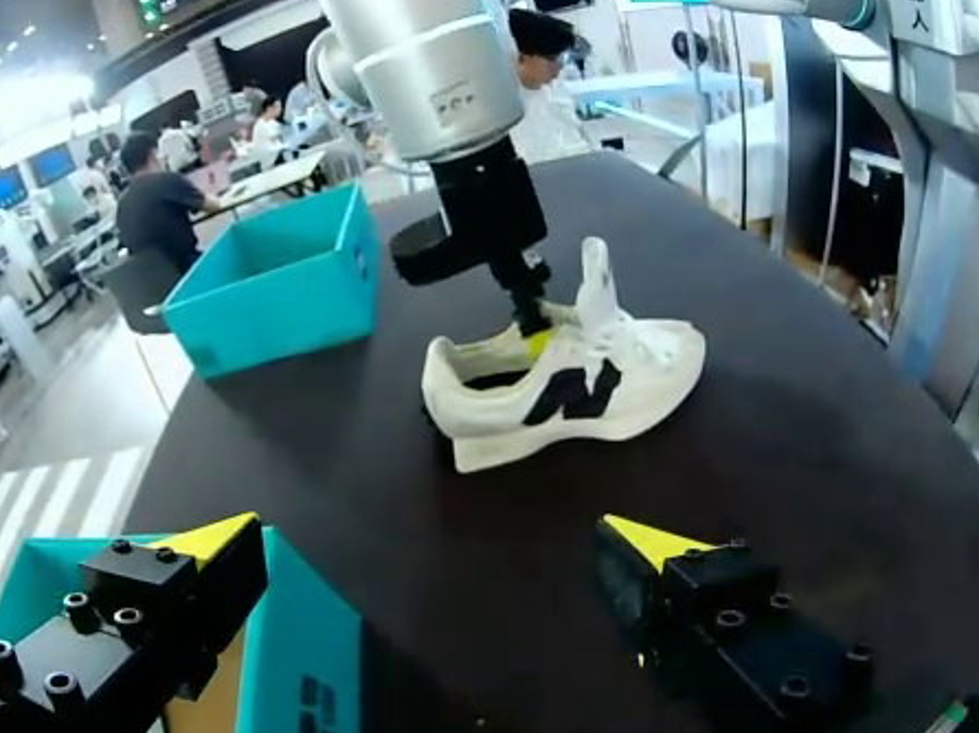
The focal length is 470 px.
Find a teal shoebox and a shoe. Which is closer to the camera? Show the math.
Teal shoebox: at (284, 286), depth ≈ 60.7 cm
Shoe: at (609, 374), depth ≈ 39.4 cm
Compare the depths: 39.4 < 60.7
Closer: shoe
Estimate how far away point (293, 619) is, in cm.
23.3
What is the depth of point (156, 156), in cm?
177.1
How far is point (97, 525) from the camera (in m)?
1.530
